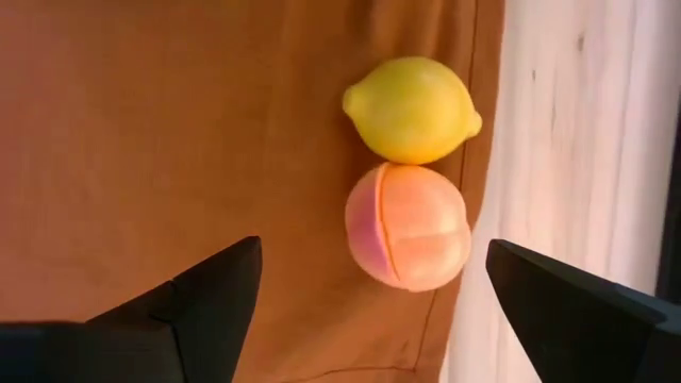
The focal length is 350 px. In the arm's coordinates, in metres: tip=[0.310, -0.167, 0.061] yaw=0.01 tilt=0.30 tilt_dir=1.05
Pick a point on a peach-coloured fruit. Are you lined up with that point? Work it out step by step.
Peach-coloured fruit: pixel (408, 239)
Going straight down, the gripper lands at: (349, 231)
Gap right in the picture ≈ 0.021 m
Gap up in the picture ≈ -0.002 m
Picture right, in the arm's axes = (cos(yaw), sin(yaw)) = (cos(0.01), sin(0.01)) = (1.000, 0.010)
Picture up, in the arm's axes = (-sin(yaw), cos(yaw)) = (-0.010, 1.000)
Move = gap right × picture right + gap up × picture up = 0.021 × (1.000, 0.010) + (-0.002) × (-0.010, 1.000) = (0.021, -0.002) m
Target = tip + move = (0.310, -0.167) + (0.021, -0.002) = (0.331, -0.169) m
Length of the move = √(0.021² + (-0.002)²) = 0.021 m
Lined up (within 0.02 m)? 0.021 ≥ 0.02, so no
